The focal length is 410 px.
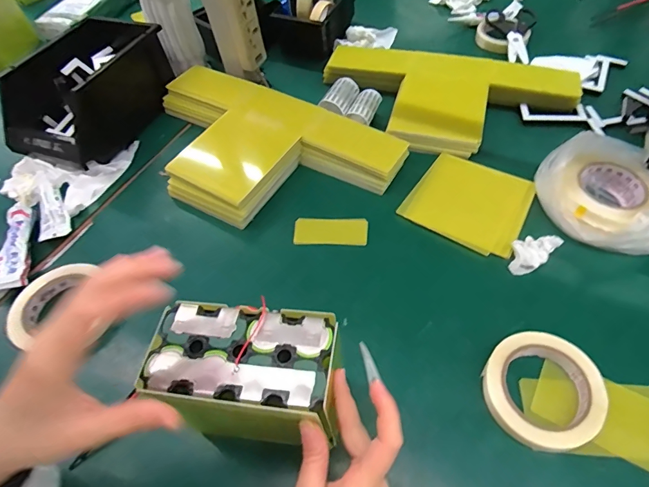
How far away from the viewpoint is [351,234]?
54.9 cm

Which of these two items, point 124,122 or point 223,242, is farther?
point 124,122

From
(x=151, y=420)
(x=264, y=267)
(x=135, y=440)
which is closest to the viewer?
(x=151, y=420)

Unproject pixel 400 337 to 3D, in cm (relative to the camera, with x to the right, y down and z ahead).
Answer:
(8.8, 10.8, 46.5)

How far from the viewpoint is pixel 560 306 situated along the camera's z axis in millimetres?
464

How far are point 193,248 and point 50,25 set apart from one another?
2.262 feet

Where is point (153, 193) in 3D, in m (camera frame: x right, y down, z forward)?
(-0.252, -0.075, 0.623)

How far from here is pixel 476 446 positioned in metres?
0.390

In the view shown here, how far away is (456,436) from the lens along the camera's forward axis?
398 mm

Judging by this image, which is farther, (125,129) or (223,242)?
(125,129)

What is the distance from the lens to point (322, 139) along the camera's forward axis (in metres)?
0.619

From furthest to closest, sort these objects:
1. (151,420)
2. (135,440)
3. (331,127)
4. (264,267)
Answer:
(331,127)
(264,267)
(135,440)
(151,420)

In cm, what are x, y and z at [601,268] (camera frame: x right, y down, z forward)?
(34.5, 3.1, 48.4)

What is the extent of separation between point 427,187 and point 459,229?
0.083m

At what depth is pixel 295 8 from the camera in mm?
762

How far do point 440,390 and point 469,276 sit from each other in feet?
0.476

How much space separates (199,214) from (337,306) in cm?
24.6

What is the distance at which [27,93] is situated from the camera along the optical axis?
0.645 m

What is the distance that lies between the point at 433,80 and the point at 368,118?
0.422 ft

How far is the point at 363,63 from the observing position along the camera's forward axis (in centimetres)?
72.0

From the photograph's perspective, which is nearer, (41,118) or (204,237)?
(204,237)

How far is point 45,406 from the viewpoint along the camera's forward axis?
0.781 feet

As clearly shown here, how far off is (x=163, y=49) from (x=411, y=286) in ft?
1.866
